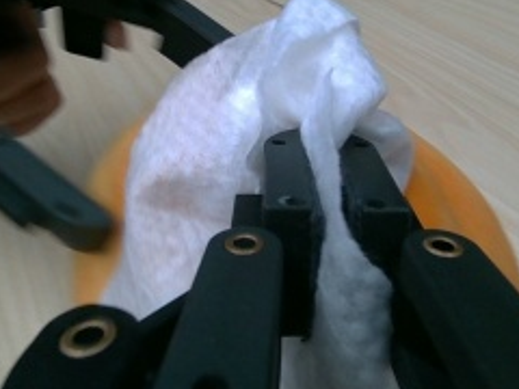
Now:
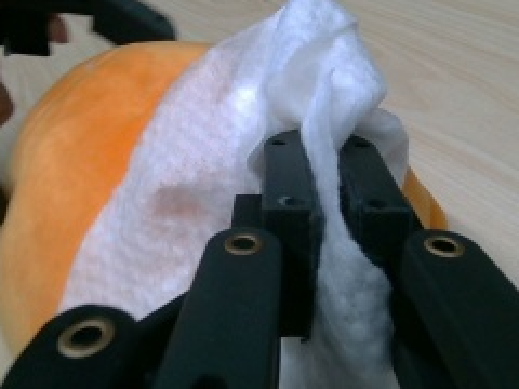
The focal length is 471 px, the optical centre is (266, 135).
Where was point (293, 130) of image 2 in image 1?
moved
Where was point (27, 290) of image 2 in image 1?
hidden
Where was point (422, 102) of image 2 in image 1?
[453, 148]
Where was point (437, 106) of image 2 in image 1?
[467, 155]
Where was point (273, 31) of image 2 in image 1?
moved
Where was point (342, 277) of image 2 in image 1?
moved
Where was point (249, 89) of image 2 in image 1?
moved
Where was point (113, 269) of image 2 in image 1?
hidden
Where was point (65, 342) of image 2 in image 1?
on the gripper
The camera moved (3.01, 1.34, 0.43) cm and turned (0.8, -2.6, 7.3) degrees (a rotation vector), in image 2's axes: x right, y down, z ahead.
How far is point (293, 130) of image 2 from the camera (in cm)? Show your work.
Same point in image 1: it moved, so can't triangulate
Depth ≈ 9.8 cm
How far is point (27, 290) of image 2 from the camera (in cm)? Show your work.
Same point in image 1: hidden, so can't triangulate
Depth ≈ 10.1 cm
